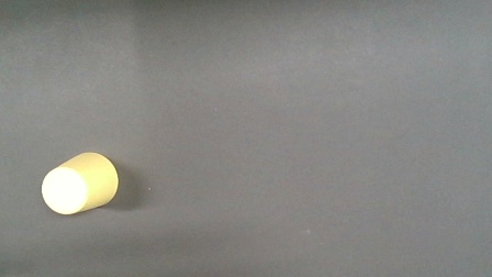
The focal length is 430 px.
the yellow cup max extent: 9.9 cm
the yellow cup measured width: 6.5 cm
